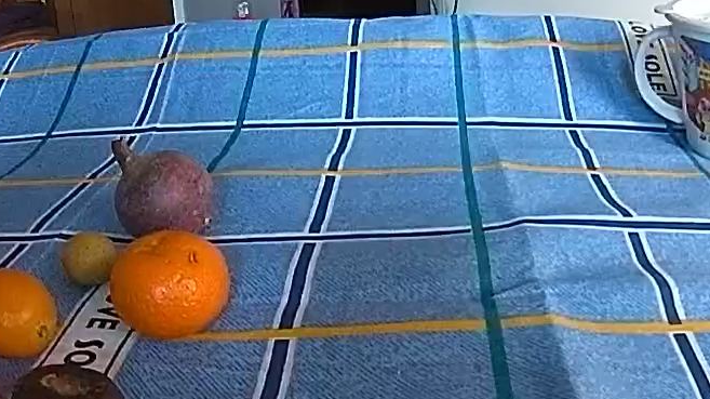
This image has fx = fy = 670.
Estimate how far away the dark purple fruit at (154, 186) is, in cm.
32.4
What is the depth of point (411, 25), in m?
0.501
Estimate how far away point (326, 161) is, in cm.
40.1
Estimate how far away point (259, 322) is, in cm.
25.9
